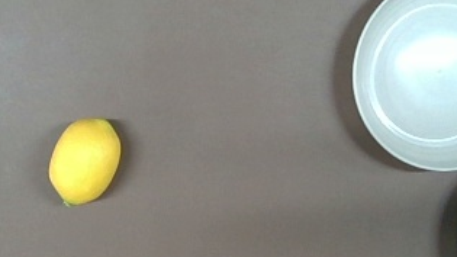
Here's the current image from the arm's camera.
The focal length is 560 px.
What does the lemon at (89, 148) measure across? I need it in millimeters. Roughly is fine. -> ~63 millimetres
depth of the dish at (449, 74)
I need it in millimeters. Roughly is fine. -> ~572 millimetres
